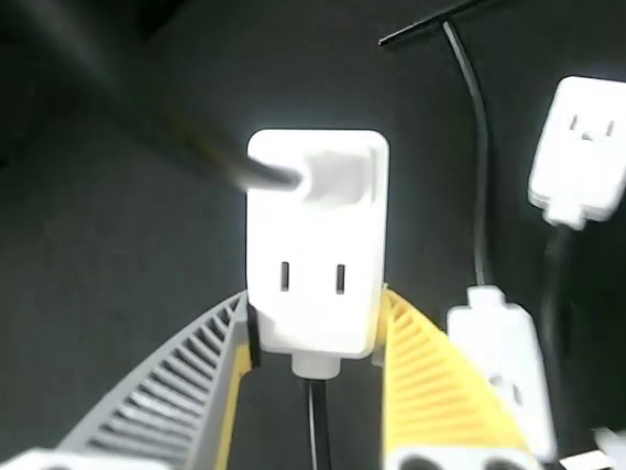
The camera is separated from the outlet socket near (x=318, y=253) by 0.12 m.
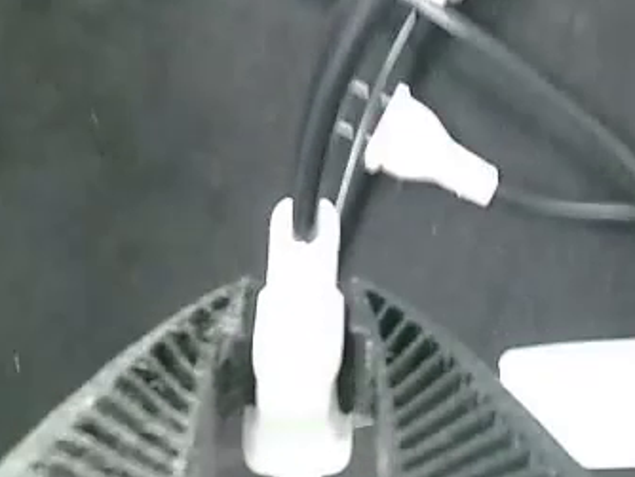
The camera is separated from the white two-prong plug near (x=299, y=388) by 0.12 m.
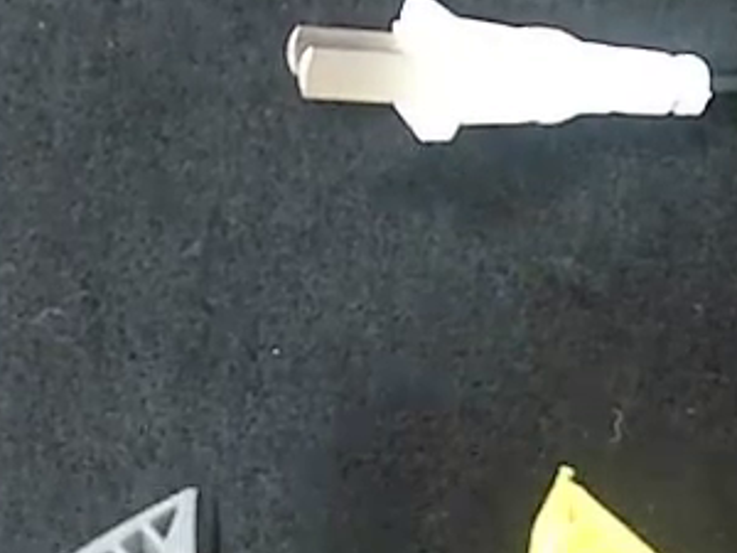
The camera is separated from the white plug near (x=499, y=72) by 0.15 m.
